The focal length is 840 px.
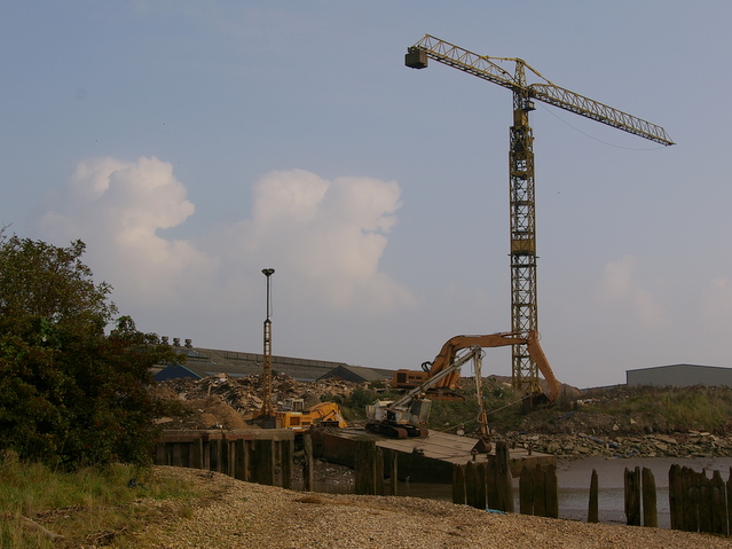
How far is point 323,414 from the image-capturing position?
37.4 m

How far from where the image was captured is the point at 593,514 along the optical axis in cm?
1932

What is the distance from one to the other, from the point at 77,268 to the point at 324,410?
15.7 m

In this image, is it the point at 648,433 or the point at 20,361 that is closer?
the point at 20,361

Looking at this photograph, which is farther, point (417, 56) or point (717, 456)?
point (417, 56)

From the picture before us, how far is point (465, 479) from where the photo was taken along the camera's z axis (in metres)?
20.8

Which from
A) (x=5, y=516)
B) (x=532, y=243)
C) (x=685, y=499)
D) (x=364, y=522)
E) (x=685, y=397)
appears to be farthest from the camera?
(x=532, y=243)

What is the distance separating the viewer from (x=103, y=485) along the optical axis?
15.2m

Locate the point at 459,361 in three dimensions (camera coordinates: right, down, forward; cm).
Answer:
(438, 406, 3910)

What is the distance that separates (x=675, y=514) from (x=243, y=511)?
9773 mm

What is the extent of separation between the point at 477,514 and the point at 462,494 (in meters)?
2.91

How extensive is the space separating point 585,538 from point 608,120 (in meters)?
62.5

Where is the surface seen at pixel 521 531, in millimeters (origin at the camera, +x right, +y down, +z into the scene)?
(2983, 4913, 16064)

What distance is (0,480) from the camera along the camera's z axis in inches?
556

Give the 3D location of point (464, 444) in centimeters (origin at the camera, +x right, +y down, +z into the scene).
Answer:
(385, 663, 3281)

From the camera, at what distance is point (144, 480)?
1672 centimetres

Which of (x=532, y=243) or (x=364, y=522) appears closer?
(x=364, y=522)

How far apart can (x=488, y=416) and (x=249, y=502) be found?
33648 millimetres

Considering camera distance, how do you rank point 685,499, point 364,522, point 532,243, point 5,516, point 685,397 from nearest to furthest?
1. point 5,516
2. point 364,522
3. point 685,499
4. point 685,397
5. point 532,243

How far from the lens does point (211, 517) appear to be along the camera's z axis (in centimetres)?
1394

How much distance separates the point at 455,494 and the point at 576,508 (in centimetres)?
602

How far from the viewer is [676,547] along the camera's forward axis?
1602 centimetres

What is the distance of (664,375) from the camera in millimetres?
67954
